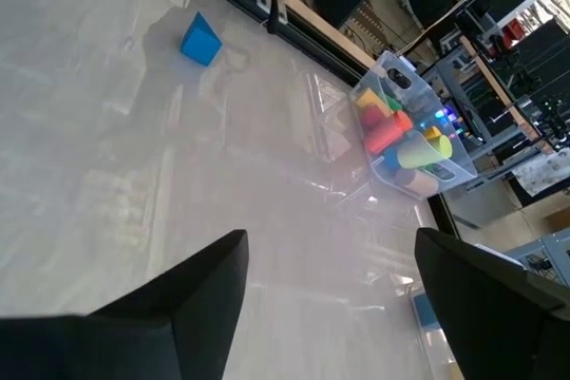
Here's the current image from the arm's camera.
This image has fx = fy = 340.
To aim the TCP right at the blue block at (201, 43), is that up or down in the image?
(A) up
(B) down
A
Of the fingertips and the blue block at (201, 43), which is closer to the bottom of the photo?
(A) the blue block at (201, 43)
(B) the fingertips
B
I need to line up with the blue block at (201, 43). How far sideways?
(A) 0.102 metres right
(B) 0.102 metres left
B
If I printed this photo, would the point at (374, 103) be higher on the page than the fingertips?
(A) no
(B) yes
B
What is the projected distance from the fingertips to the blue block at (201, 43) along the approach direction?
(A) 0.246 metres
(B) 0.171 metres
A
